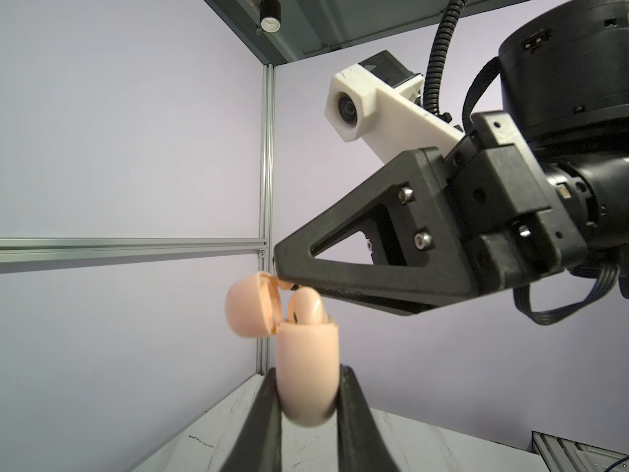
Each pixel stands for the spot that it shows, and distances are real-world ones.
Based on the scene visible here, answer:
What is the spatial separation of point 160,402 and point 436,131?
68.9cm

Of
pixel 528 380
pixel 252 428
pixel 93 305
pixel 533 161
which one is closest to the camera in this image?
pixel 252 428

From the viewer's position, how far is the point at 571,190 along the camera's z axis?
0.419 feet

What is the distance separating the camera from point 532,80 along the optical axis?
14.4 cm

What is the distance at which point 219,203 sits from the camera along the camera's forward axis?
2.307ft

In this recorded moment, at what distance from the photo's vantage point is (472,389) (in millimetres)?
666

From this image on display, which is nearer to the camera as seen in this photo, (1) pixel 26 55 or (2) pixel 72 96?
(1) pixel 26 55

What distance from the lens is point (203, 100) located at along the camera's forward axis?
0.640 metres

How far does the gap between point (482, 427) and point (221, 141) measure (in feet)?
3.097

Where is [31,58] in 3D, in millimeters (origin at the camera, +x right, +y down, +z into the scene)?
(-393, -231, 360)

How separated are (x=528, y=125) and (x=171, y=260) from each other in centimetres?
61.7

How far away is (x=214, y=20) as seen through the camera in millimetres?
667

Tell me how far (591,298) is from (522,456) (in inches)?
24.87

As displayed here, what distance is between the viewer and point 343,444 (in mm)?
72

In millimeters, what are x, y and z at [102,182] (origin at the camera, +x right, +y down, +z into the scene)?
(-361, -86, 446)

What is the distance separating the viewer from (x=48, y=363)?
39.3cm

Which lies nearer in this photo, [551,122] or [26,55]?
[551,122]
